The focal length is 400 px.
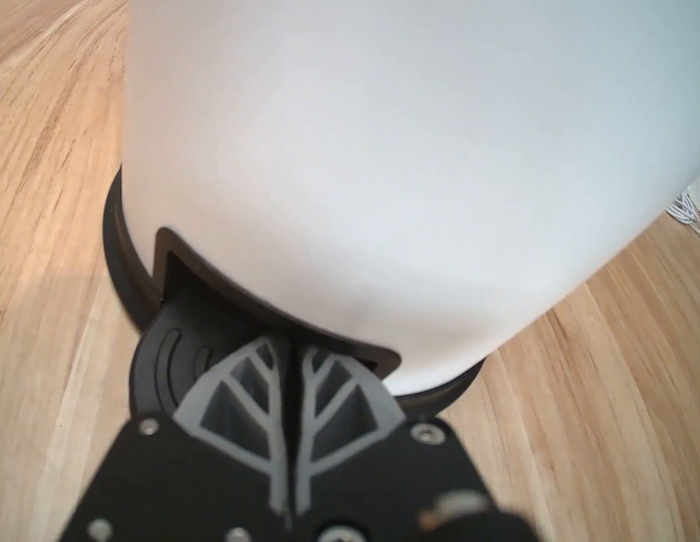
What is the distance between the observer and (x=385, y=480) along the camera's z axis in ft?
0.205

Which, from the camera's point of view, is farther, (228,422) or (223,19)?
(228,422)

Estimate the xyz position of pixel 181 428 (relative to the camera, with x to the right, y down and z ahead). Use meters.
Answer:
(-0.030, 0.029, 0.069)

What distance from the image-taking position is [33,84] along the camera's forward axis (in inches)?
6.59

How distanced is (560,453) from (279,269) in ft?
0.502

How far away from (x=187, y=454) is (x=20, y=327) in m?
0.087

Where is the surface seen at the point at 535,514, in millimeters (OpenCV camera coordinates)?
(70, 90, 144)

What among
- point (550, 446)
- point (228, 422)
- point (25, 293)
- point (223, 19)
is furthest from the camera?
point (550, 446)

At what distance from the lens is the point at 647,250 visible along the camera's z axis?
346 millimetres

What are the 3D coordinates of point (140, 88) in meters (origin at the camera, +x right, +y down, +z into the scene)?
(-0.047, -0.041, 0.079)

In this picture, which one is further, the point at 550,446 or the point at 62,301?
the point at 550,446

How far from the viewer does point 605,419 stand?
19.1 cm

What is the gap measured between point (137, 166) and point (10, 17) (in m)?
0.241

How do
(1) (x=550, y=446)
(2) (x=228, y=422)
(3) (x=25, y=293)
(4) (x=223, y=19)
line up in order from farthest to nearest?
(1) (x=550, y=446)
(3) (x=25, y=293)
(2) (x=228, y=422)
(4) (x=223, y=19)

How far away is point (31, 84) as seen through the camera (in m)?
0.166

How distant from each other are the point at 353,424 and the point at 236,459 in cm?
2.8

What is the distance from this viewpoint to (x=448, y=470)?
0.210 feet

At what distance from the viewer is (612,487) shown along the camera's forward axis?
0.166m

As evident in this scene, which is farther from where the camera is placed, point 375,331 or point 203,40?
point 375,331

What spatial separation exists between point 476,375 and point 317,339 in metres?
0.091

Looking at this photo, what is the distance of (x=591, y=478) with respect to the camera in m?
0.165

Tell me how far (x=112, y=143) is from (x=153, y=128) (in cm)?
11.2

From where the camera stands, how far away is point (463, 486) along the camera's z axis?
0.201 feet
